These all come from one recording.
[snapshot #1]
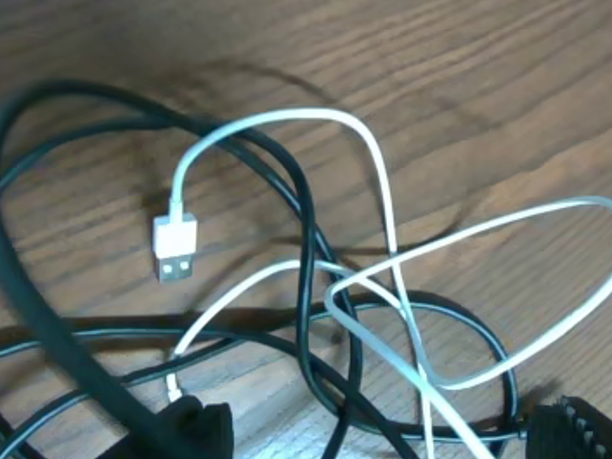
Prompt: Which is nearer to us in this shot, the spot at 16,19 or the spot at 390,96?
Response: In this photo, of the spot at 16,19 and the spot at 390,96, the one closer to the camera is the spot at 16,19.

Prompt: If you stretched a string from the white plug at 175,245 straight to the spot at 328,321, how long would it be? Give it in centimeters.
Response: Between the white plug at 175,245 and the spot at 328,321, the distance is 6.7 cm.

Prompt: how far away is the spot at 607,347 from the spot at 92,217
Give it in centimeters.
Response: Straight-line distance, the spot at 92,217 to the spot at 607,347: 24.3 cm.

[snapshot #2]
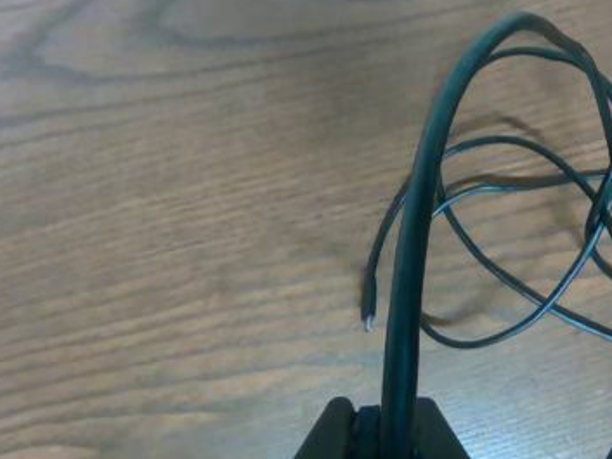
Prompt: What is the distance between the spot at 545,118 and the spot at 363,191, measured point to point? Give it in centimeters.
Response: Going straight from the spot at 545,118 to the spot at 363,191 covers 12.3 cm.

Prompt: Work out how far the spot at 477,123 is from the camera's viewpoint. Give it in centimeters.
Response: The spot at 477,123 is at a depth of 34.2 cm.

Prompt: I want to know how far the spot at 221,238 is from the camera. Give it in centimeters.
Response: The spot at 221,238 has a depth from the camera of 35.5 cm.

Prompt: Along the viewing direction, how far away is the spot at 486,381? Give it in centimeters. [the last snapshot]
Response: The spot at 486,381 appears at a camera distance of 31.9 cm.

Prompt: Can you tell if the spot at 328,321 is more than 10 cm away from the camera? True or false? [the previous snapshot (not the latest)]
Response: true

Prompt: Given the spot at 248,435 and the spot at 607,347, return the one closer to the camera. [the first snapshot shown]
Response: Between the spot at 248,435 and the spot at 607,347, the lens is nearest to the spot at 248,435.

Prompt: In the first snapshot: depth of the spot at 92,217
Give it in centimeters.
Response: The depth of the spot at 92,217 is 21.2 cm.

